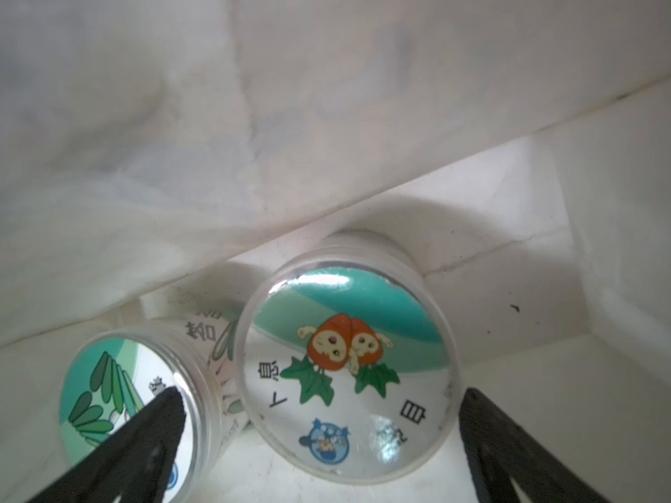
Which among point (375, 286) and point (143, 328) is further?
point (143, 328)

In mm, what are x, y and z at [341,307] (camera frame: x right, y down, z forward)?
(2, 19, 104)

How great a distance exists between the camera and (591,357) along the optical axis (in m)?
0.159

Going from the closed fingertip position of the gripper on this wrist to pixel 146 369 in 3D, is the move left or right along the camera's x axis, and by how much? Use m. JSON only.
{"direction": "left", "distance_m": 0.079}

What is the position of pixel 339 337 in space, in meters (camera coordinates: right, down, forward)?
(0.001, 0.030, 0.106)

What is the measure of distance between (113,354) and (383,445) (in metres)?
0.122

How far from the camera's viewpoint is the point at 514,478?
7.4 centimetres

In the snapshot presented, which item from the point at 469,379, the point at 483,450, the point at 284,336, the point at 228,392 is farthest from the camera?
the point at 469,379

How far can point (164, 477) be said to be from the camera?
8.4 centimetres

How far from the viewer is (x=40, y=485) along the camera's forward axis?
14.0 centimetres

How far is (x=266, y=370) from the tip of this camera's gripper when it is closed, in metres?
0.029

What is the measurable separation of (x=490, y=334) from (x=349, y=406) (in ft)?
0.362

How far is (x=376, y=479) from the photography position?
0.109 meters

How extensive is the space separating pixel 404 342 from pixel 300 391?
0.144 ft

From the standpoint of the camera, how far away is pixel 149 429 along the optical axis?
0.248ft

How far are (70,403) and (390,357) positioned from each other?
0.149 meters

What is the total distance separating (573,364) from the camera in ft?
0.526

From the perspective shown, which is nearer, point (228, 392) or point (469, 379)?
point (228, 392)

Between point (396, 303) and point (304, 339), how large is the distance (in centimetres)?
3.7

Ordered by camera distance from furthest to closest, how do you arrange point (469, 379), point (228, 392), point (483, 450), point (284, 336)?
point (469, 379) → point (228, 392) → point (284, 336) → point (483, 450)

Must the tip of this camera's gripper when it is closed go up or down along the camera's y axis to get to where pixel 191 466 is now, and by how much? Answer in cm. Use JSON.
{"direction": "down", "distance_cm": 3.5}

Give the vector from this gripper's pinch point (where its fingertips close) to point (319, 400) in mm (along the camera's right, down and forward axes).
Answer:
(-2, 4, 14)

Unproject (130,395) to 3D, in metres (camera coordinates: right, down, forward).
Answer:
(-0.091, 0.060, 0.122)

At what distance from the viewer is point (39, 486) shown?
0.457ft

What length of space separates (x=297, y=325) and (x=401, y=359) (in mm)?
40

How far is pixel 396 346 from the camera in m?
0.104

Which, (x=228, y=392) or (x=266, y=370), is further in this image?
(x=228, y=392)
